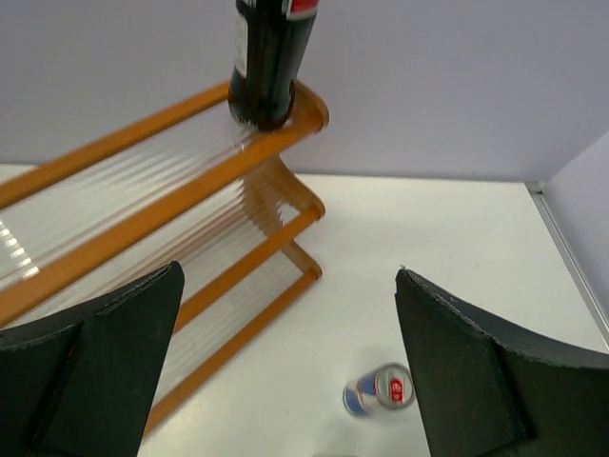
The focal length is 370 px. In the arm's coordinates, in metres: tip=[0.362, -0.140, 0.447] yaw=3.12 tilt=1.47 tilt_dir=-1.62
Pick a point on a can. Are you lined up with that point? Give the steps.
Can: pixel (382, 390)
Going straight down, the gripper lands at: (227, 416)
Gap right in the picture: about 0.167 m
Gap up in the picture: about 0.017 m
Picture right, in the arm's axes = (cos(yaw), sin(yaw)) = (cos(3.12), sin(3.12)) = (-1.000, 0.022)
Picture up, in the arm's axes = (-sin(yaw), cos(yaw)) = (-0.022, -1.000)
Move = gap right * picture right + gap up * picture up = 0.167 * (-1.000, 0.022) + 0.017 * (-0.022, -1.000) = (-0.167, -0.013) m
New position = tip + move = (0.362, -0.140) + (-0.167, -0.013) = (0.195, -0.153) m
Distance to move = sqrt((-0.167)^2 + (-0.013)^2) = 0.168 m
Lined up (within 0.02 m)? 0.168 >= 0.02, so no
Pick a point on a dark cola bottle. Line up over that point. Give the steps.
Dark cola bottle: pixel (273, 28)
Going straight down, the gripper lands at: (227, 416)
Gap right in the picture: about -0.015 m (measured in the arm's xy plane; from this camera angle, the point appears right of the landing spot)
Gap up in the picture: about 0.209 m
Picture right, in the arm's axes = (cos(yaw), sin(yaw)) = (cos(3.12), sin(3.12)) = (-1.000, 0.022)
Picture up, in the arm's axes = (-sin(yaw), cos(yaw)) = (-0.022, -1.000)
Move = gap right * picture right + gap up * picture up = -0.015 * (-1.000, 0.022) + 0.209 * (-0.022, -1.000) = (0.010, -0.209) m
New position = tip + move = (0.362, -0.140) + (0.010, -0.209) = (0.372, -0.349) m
Distance to move = sqrt(0.010^2 + (-0.209)^2) = 0.209 m
Lined up to begin with (within 0.02 m)? 0.209 >= 0.02, so no
